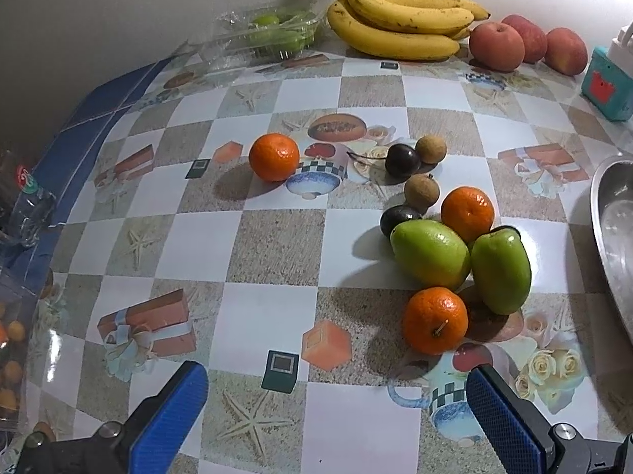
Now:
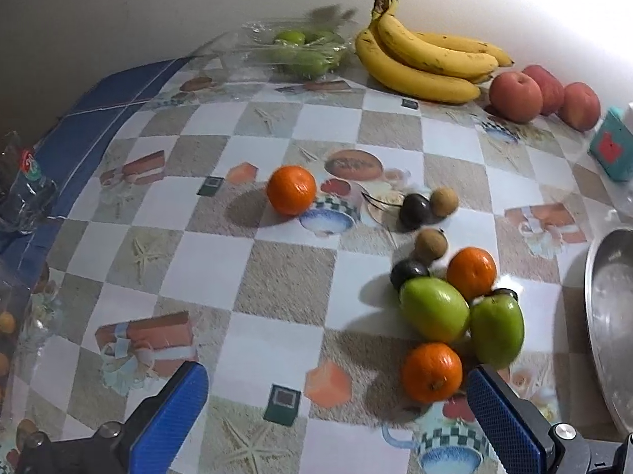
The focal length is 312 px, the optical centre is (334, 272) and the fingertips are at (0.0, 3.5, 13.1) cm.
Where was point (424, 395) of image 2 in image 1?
[429, 344]
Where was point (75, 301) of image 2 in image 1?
[78, 299]
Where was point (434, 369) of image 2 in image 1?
[435, 314]
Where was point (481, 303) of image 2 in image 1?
[479, 240]
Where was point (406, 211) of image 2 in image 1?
[392, 162]
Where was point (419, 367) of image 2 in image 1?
[418, 313]
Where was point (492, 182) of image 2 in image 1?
[482, 127]
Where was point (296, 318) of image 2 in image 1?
[289, 280]
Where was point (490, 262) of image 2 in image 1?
[484, 199]
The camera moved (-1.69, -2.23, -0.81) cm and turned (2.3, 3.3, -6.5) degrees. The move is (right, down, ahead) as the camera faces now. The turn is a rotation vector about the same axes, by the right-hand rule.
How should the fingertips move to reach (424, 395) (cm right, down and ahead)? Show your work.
Match in image 1: (429, 344)
Lens distortion: too large to triangulate
Depth by eye ≈ 16.9 cm
Right of the camera ≈ 5.3 cm
Down from the camera ≈ 7.3 cm
Offset = (right, down, depth) - fingertips = (5.3, 7.3, 16.9) - (0.0, 3.5, 13.1) = (5.3, 3.8, 3.8) cm
Between the fingers? no
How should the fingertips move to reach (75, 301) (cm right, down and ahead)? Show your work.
Match in image 1: (78, 299)
Lens distortion: too large to triangulate
Depth by eye ≈ 21.4 cm
Right of the camera ≈ -24.0 cm
Down from the camera ≈ 2.7 cm
Offset = (right, down, depth) - fingertips = (-24.0, 2.7, 21.4) - (0.0, 3.5, 13.1) = (-24.0, -0.8, 8.3) cm
Between the fingers? no
